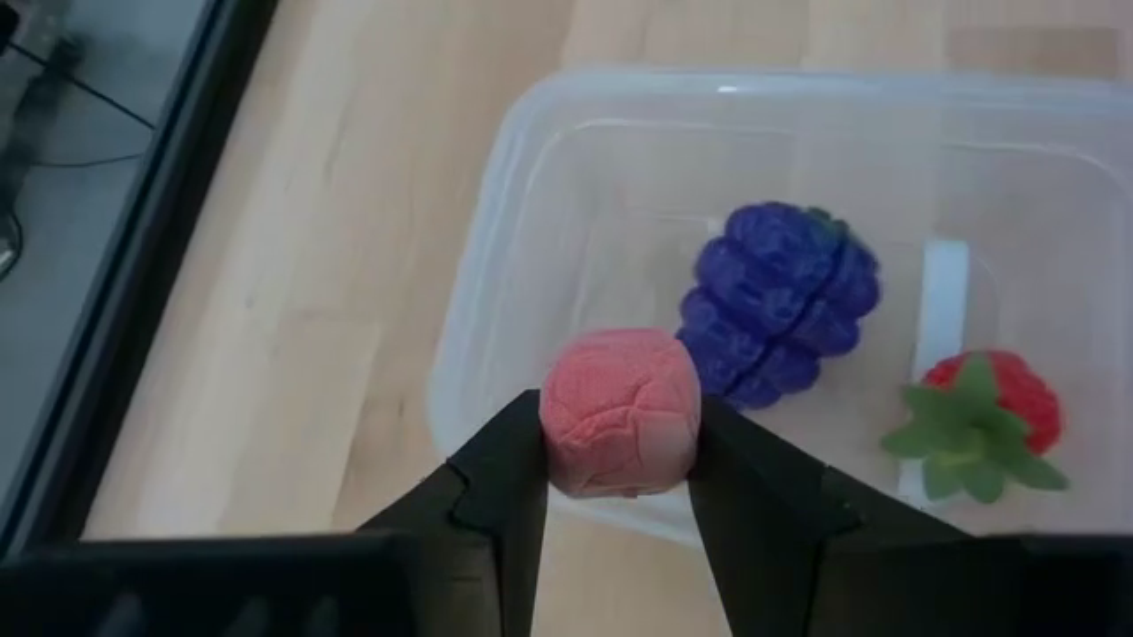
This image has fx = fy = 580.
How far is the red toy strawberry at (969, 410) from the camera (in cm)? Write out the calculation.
Physical size: about 3.8 cm
Opposite edges: (963, 354), (979, 500)
Size in pixels = sqrt((979 - 963)^2 + (500 - 354)^2) = 147 px
Distance from the camera = focal length * physical size / size in pixels = 580 * 3.8 / 147 = 15.0 cm
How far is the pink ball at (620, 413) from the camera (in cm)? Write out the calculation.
Physical size: about 2.7 cm
Opposite edges: (620, 330), (620, 494)
Size in pixels = 494 - 330 = 164 px
Distance from the camera = focal length * physical size / size in pixels = 580 * 2.7 / 164 = 9.5 cm
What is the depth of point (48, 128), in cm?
167.7
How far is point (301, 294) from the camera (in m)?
0.235
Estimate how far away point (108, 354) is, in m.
0.236
